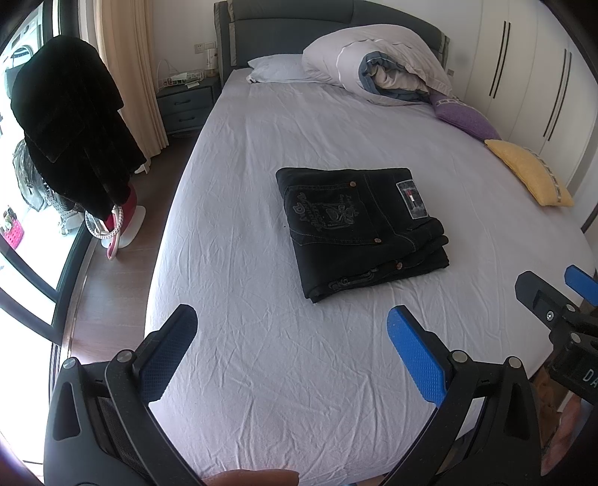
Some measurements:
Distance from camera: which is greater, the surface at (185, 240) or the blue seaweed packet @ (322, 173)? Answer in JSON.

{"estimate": null}

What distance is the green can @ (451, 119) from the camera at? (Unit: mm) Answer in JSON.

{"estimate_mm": null}

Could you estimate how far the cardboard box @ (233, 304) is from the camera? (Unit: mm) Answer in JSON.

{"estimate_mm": null}

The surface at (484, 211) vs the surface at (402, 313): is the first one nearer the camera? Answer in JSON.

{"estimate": false}

